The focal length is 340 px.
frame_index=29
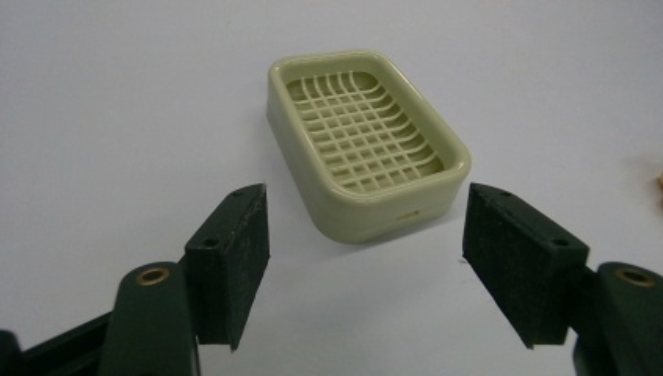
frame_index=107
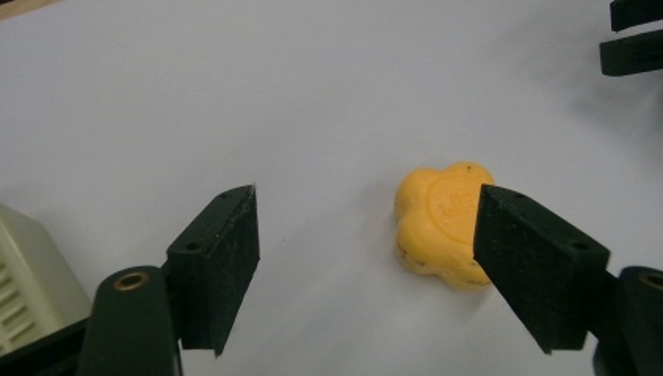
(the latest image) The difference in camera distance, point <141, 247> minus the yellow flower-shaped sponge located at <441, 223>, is 1 inch.
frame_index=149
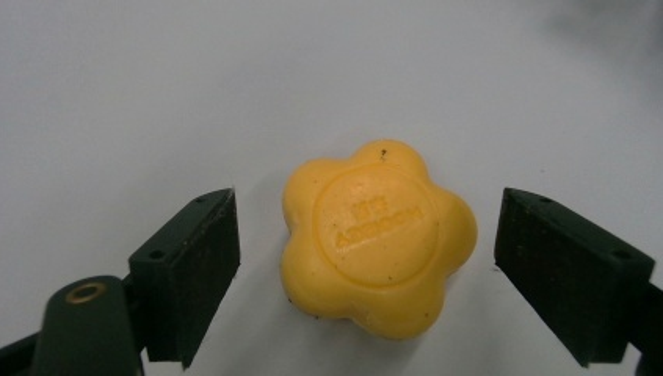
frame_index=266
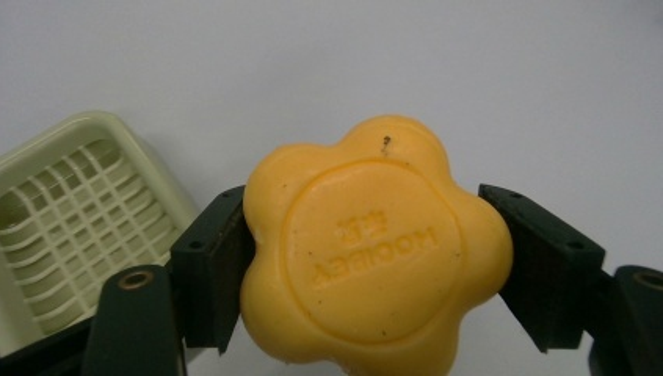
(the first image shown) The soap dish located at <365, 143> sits 8 inches from the camera.
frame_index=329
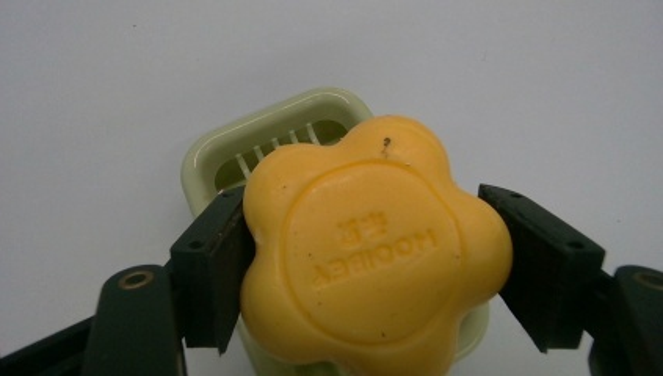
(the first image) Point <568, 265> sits 3 inches from the camera.
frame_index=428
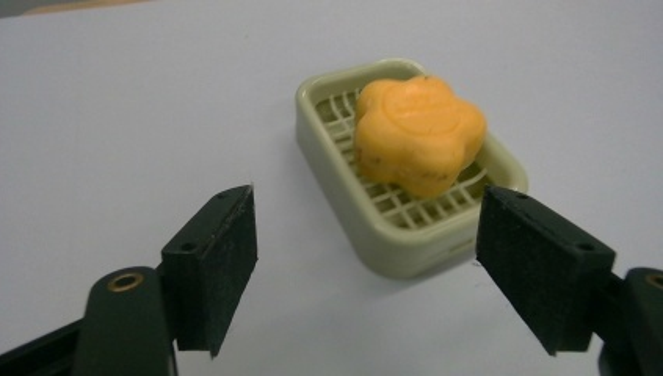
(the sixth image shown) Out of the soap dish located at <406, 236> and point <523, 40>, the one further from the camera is point <523, 40>.
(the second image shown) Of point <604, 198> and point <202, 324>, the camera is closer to point <202, 324>.
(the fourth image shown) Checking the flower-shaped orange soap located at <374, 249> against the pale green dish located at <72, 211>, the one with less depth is the flower-shaped orange soap.
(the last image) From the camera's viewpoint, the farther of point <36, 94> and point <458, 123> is point <36, 94>.
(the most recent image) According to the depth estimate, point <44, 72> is 10 inches from the camera.
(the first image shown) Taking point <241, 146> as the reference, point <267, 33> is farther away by 3 inches.
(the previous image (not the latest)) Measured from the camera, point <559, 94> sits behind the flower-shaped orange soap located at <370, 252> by 5 inches.
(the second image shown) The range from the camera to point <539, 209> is 3 inches.
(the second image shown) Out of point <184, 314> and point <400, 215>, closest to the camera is point <184, 314>.
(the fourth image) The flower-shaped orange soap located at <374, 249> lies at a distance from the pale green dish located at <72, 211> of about 7 inches.
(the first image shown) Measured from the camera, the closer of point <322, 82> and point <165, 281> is point <165, 281>.
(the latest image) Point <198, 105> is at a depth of 9 inches.
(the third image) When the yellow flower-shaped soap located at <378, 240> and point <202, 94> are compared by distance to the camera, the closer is the yellow flower-shaped soap located at <378, 240>.
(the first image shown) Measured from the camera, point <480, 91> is 11 inches away.
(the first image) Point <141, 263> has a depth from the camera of 6 inches.
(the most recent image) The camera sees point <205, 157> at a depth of 8 inches.
